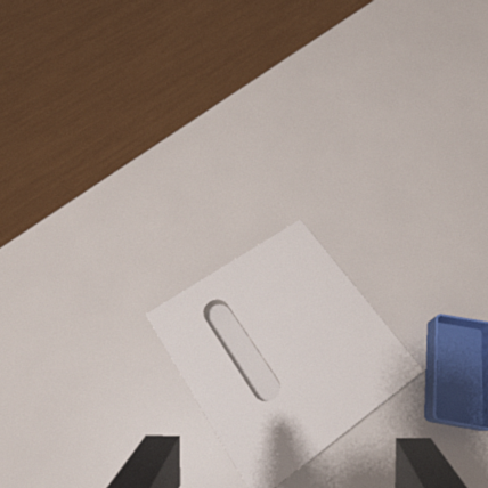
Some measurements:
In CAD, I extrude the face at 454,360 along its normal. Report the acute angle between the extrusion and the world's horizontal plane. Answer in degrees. 90
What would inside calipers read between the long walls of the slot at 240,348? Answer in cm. 2.0
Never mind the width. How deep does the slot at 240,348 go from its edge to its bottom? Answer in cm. 1.3
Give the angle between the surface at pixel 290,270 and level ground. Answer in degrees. 0
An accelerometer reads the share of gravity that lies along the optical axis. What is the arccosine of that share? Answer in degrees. 27
